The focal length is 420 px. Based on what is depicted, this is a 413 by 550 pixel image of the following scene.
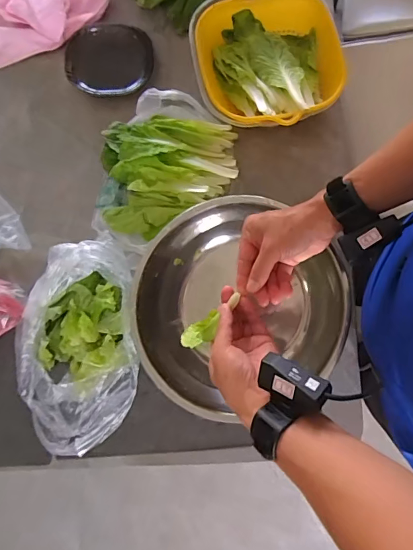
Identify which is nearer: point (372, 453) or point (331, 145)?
point (372, 453)

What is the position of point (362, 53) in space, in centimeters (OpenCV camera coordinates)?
(39.8, -56.9, 94.9)

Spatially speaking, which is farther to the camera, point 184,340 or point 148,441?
point 148,441

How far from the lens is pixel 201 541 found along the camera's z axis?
1.369 meters

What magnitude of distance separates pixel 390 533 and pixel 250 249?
0.307 m

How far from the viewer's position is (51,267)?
0.621m

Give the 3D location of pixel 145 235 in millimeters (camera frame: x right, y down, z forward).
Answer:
(-91, -70, 693)

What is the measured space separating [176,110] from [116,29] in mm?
183

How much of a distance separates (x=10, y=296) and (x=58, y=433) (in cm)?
21.2

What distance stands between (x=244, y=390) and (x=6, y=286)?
43.2cm

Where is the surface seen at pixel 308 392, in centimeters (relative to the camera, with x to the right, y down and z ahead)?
(10.0, 10.8, 40.7)

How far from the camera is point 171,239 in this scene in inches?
25.48

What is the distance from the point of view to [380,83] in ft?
3.081

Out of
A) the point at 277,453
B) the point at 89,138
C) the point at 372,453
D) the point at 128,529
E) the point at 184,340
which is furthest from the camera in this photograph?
the point at 128,529

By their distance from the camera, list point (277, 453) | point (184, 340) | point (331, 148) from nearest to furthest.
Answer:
point (277, 453)
point (184, 340)
point (331, 148)

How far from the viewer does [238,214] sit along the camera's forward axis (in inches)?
25.09

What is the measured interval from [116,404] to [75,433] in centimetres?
6.2

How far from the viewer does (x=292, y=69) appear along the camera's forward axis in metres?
0.626

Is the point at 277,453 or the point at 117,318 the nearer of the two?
the point at 277,453

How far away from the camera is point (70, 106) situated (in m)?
0.737

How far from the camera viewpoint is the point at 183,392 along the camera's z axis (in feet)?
1.986

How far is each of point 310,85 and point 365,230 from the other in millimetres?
340

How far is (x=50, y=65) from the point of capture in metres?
0.742
